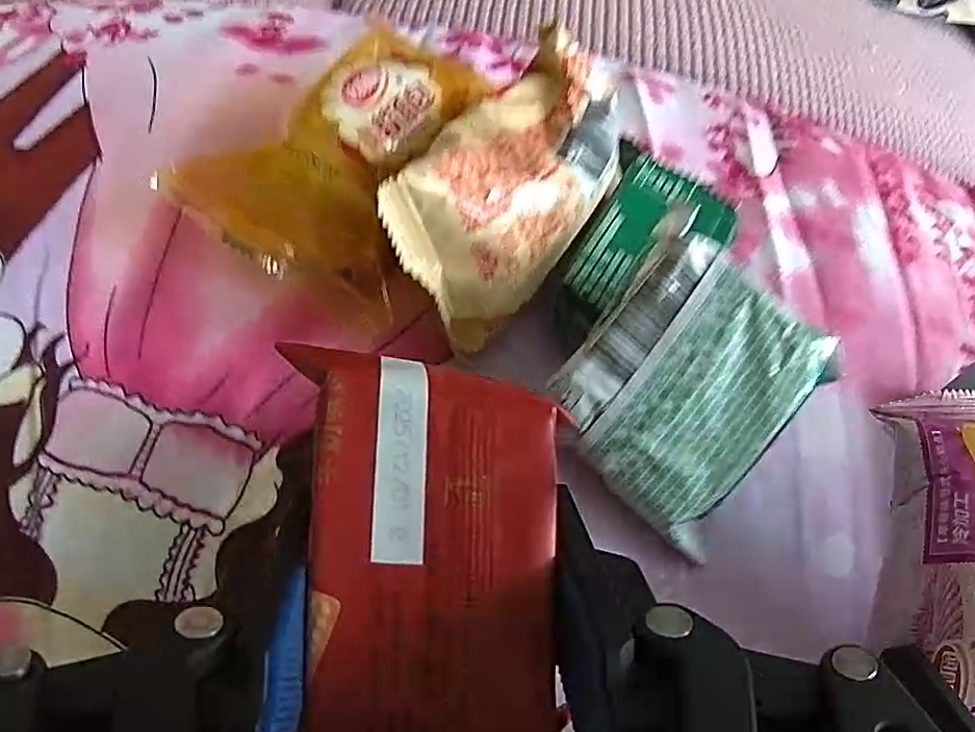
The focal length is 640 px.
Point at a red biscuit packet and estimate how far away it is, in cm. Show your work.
Position in the image: (430, 557)
Edges: (309, 549), (554, 545)
Size in pixels = √((554 − 309)² + (549 − 545)²) = 245 px
True size ≈ 4.0 cm
Depth = focal length × true size ÷ size in pixels = 640 × 4.0 ÷ 245 = 10.4 cm
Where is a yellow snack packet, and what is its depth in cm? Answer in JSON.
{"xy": [298, 204], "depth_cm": 16.6}
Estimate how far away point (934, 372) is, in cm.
19.3
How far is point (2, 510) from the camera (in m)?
0.141
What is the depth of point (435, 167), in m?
0.143
